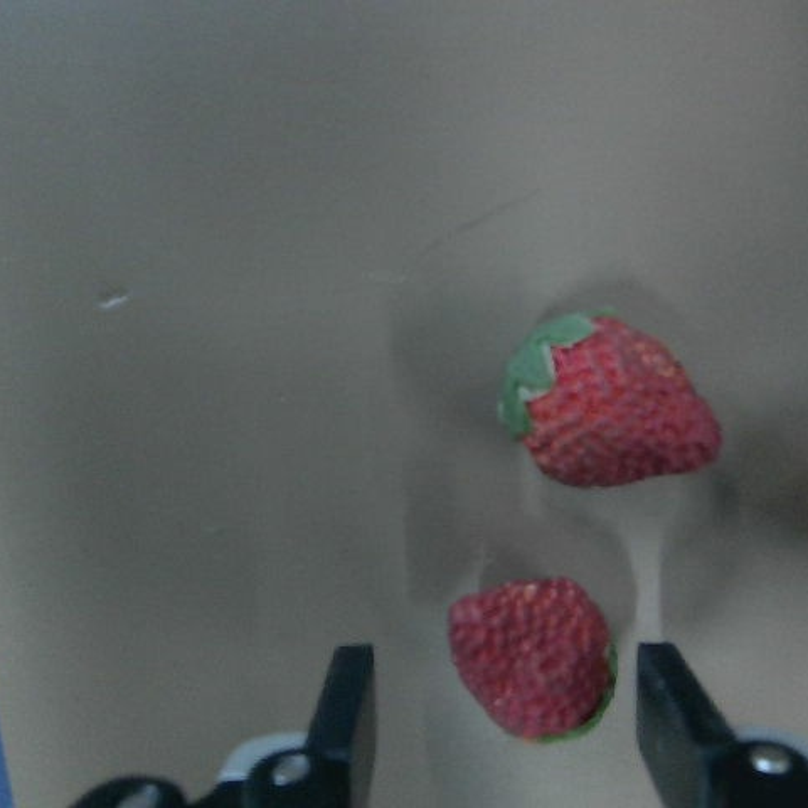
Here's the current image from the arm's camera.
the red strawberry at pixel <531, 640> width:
3 cm
